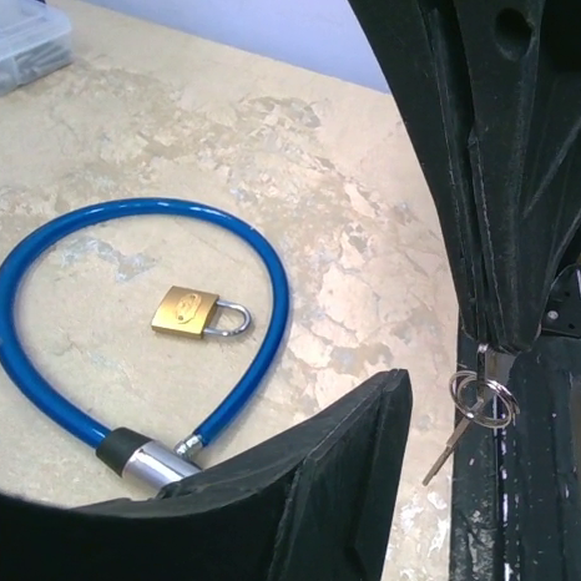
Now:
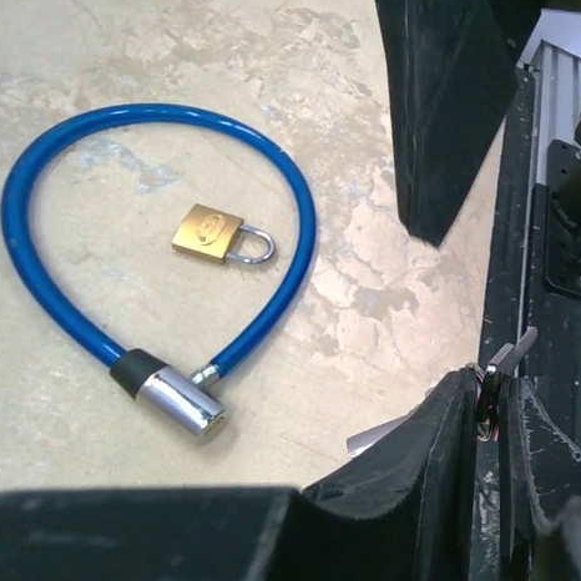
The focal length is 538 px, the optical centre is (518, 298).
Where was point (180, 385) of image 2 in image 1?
[164, 458]
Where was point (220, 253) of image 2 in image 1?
[197, 329]
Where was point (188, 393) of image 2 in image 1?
[173, 464]
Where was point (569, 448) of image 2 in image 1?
on the gripper
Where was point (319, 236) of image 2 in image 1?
[293, 303]
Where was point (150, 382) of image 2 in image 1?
[134, 457]
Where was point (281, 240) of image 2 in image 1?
[256, 310]
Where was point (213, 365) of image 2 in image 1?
[196, 436]
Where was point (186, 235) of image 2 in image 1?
[164, 316]
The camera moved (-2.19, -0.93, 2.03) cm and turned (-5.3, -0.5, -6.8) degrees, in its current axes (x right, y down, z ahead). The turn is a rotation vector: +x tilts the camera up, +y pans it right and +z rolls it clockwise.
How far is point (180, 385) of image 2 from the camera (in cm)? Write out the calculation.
In image 1: (164, 458)
Lens distortion: small
Corrected for the turn = (164, 458) rotated by (5.3, 0.5, 6.8) degrees = (164, 363)
Parallax in y = 363 - 385 = -22 px
Pixels from centre = 363 - 298 = 65 px
Depth = (focal length * move down - pixels from centre * move ahead) / parallax = (538 * (-0.93) - 65 * 2.03) / (-22) = (-500.34 - 131.95) / (-22) = -632.29 / (-22) = 28.7 cm
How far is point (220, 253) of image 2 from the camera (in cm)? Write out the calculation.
In image 1: (197, 329)
Lens distortion: small
Corrected for the turn = (197, 329) rotated by (5.3, 0.5, 6.8) degrees = (204, 241)
Parallax in x = 204 - 220 = -16 px
Pixels from centre = 204 - 518 = -314 px
Depth = (focal length * move right - pixels from centre * move ahead) / parallax = (538 * (-2.19) - (-314) * 2.03) / (-16) = (-1178.22 - (-637.42)) / (-16) = -540.8 / (-16) = 33.8 cm
